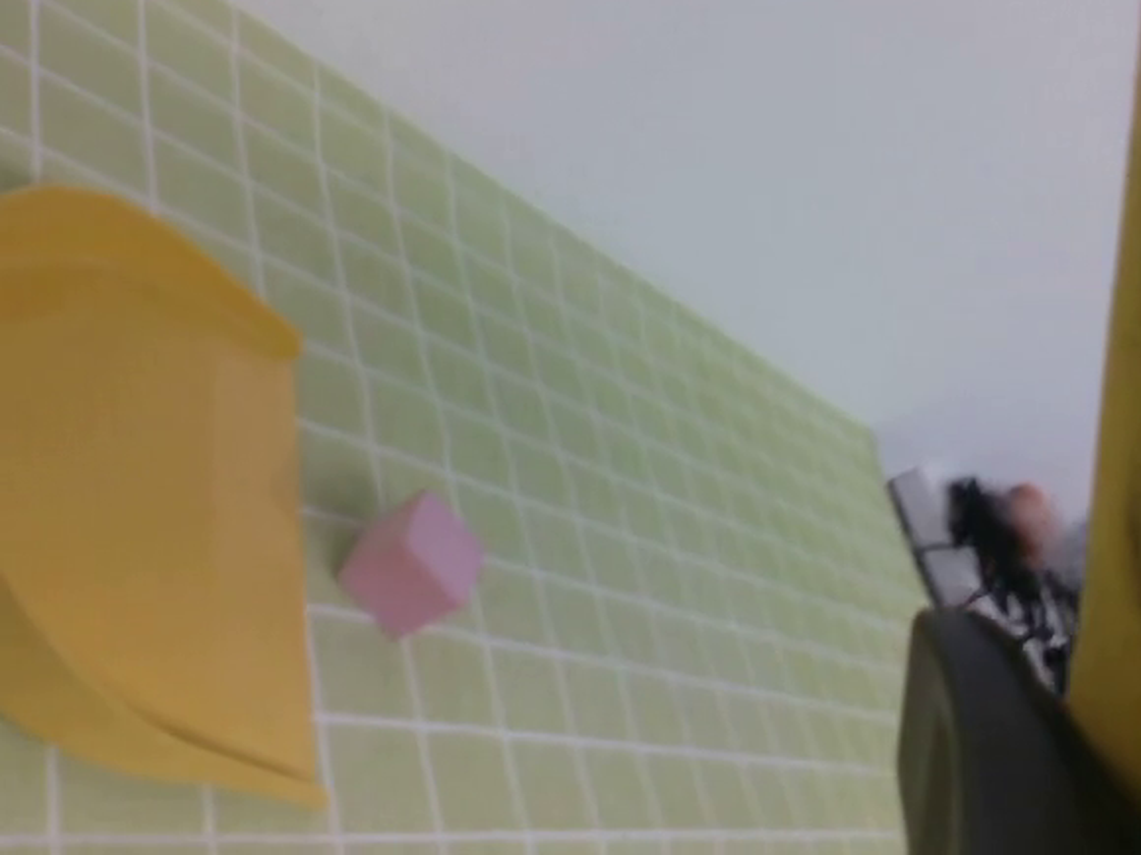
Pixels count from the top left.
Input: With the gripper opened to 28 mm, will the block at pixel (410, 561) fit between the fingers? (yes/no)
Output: no
